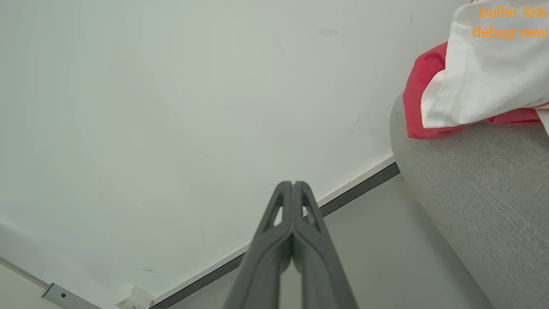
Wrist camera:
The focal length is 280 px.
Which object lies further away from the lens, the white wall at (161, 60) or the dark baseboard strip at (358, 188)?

The dark baseboard strip

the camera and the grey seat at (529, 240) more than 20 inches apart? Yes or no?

No

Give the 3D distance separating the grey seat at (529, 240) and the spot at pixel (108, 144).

Around 32.7 inches

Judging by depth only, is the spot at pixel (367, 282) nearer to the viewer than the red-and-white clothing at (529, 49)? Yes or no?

No

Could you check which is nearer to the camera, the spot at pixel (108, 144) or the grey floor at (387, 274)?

The grey floor at (387, 274)

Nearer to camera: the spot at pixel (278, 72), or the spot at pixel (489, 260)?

The spot at pixel (489, 260)

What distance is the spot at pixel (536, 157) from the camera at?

Around 7.8 inches

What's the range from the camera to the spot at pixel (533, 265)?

Around 7.0 inches

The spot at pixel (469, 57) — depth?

Around 8.0 inches

